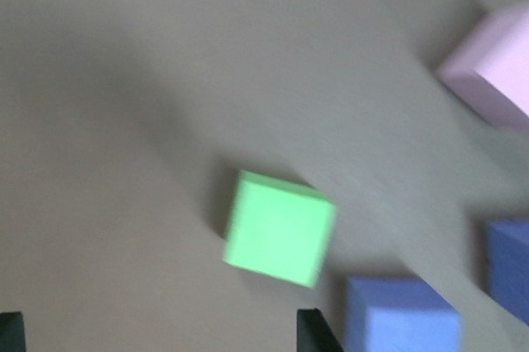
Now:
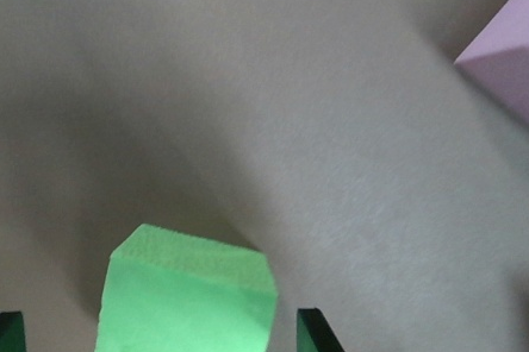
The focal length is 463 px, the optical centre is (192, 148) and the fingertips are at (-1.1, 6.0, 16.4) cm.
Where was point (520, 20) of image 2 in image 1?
[467, 53]
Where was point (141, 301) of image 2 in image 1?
[257, 206]
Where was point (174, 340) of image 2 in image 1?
[275, 228]
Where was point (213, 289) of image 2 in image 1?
[296, 201]
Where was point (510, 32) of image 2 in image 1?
[462, 60]
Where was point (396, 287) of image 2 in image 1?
[395, 208]
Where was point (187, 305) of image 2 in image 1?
[282, 209]
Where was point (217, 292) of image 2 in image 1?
[297, 203]
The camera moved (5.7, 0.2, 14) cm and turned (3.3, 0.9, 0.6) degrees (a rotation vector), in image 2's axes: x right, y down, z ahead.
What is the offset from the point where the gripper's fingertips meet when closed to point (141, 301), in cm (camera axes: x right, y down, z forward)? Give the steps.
Same point in image 1: (257, 206)
Lens distortion: small
Without the rotation = (257, 206) rotated by (-3.3, -0.9, -0.6) degrees = (251, 233)
Parallax in x = 251 − 141 = 110 px
Pixels from centre = 251 − 192 = 59 px
Depth = (focal length × move right − pixels from centre × move ahead) / parallax = (463 × 5.7 − 59 × 14) / 110 = (2639.1 − 826) / 110 = 1813.1 / 110 = 16.5 cm
Right of the camera = (x − centre x) × depth / focal length = (141 − 192) × 16.5 / 463 = -1.8 cm
Down from the camera = (y − centre y) × depth / focal length = (301 − 148) × 16.5 / 463 = 5.5 cm
Offset = (right, down, depth) − fingertips = (-1.8, 5.5, 16.5) − (-1.1, 6.0, 16.4) = (-0.7, -0.5, 0.1) cm
Would closing now pinch that exact spot? yes
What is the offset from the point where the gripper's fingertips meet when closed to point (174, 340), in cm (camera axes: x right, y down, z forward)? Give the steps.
Same point in image 1: (275, 228)
Lens distortion: small
Without the rotation = (275, 228) rotated by (-3.3, -0.9, -0.6) degrees = (269, 255)
Parallax in x = 269 − 174 = 95 px
Pixels from centre = 269 − 192 = 77 px
Depth = (focal length × move right − pixels from centre × move ahead) / parallax = (463 × 5.7 − 77 × 14) / 95 = (2639.1 − 1078) / 95 = 1561.1 / 95 = 16.4 cm
Right of the camera = (x − centre x) × depth / focal length = (174 − 192) × 16.4 / 463 = -0.6 cm
Down from the camera = (y − centre y) × depth / focal length = (340 − 148) × 16.4 / 463 = 6.8 cm
Offset = (right, down, depth) − fingertips = (-0.6, 6.8, 16.4) − (-1.1, 6.0, 16.4) = (0.5, 0.8, 0.0) cm
Would closing now pinch that exact spot? yes
